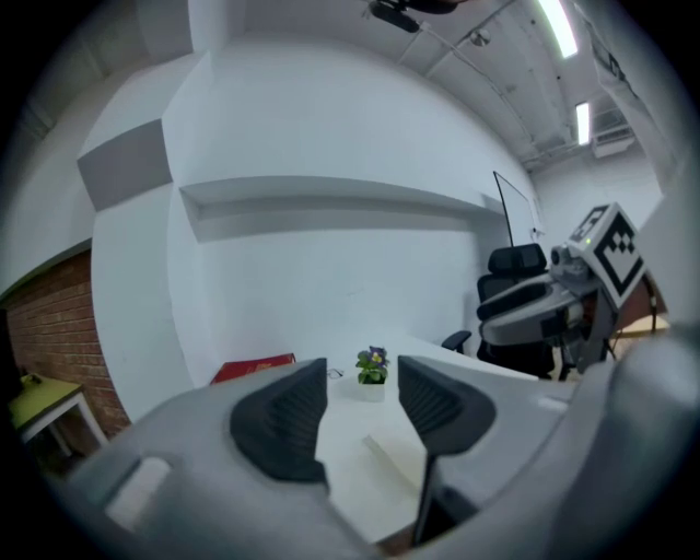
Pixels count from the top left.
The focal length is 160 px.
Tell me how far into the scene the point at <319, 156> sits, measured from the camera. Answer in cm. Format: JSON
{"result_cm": 48.7}
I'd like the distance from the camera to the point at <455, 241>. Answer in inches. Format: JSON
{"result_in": 38.6}
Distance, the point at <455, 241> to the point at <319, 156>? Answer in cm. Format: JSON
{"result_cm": 94.3}
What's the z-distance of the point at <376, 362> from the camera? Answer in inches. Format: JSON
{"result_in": 15.3}
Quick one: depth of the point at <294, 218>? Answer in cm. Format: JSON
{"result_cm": 59.2}
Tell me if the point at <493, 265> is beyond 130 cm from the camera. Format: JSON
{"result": false}
